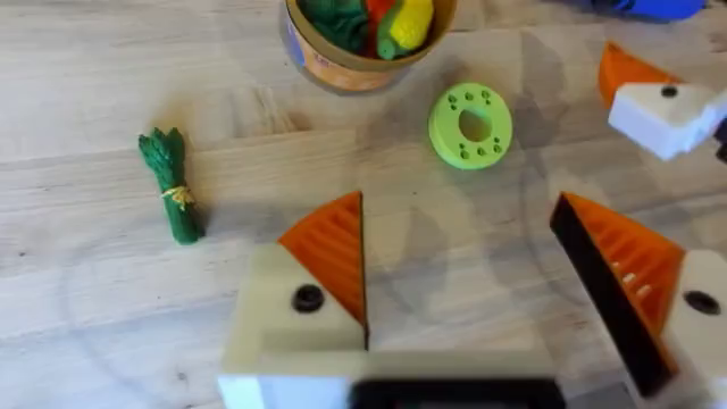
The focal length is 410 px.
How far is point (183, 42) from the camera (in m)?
0.40
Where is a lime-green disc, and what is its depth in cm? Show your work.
Position in the image: (470, 125)
Opposite edges: (470, 83), (470, 168)
Size in the image = 168 − 83 = 85 px
Physical size ≈ 9.0 cm
Depth = focal length × physical size ÷ size in the image = 410 × 9.0 ÷ 85 = 43.4 cm
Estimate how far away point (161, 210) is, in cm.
36.8
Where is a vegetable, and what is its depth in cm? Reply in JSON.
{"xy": [170, 199], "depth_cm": 35.1}
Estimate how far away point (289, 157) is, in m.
0.40
